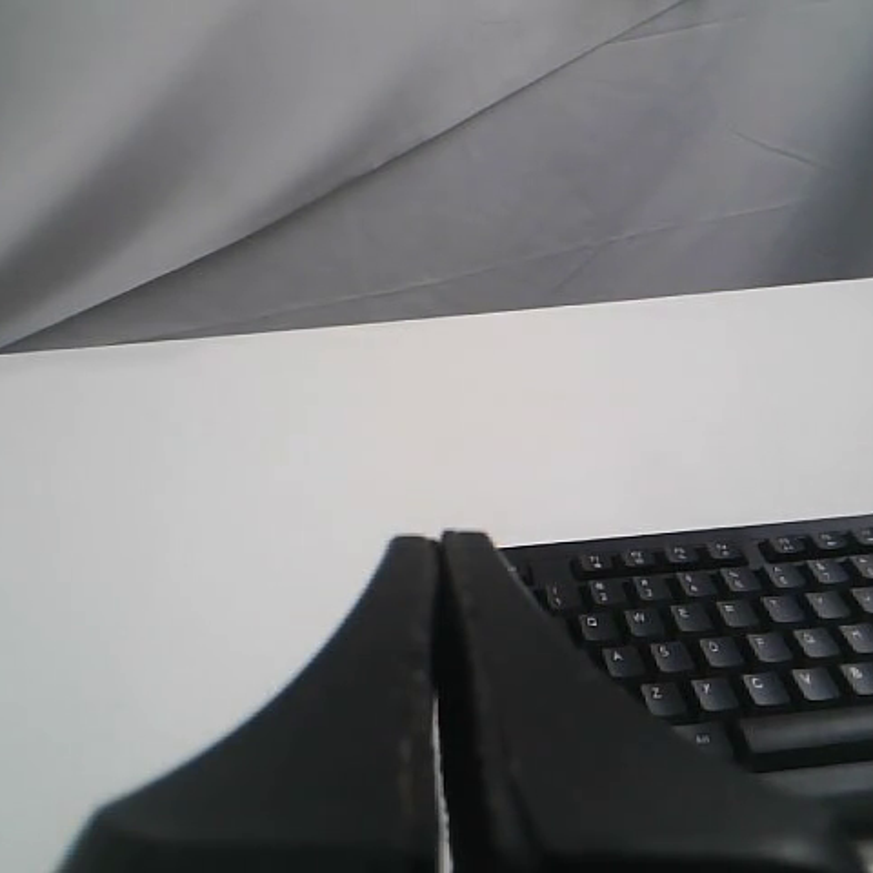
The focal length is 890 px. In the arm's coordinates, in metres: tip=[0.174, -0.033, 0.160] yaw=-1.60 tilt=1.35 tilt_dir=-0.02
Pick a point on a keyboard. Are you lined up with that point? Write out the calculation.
Keyboard: pixel (762, 637)
Spot straight below the gripper: below the picture
Offset right in the picture ≈ 0.121 m
Offset up in the picture ≈ 0.154 m
Picture right, in the arm's axes = (cos(yaw), sin(yaw)) = (cos(-1.60), sin(-1.60)) = (-0.029, -1.000)
Picture up, in the arm's axes = (-sin(yaw), cos(yaw)) = (1.000, -0.029)
Move = offset right * picture right + offset up * picture up = 0.121 * (-0.029, -1.000) + 0.154 * (1.000, -0.029) = (0.150, -0.125) m
New position = tip + move = (0.174, -0.033) + (0.150, -0.125) = (0.324, -0.158) m
Length of the move = sqrt(0.150^2 + (-0.125)^2) = 0.195 m
Lined up (within 0.02 m)? 0.195 >= 0.02, so no
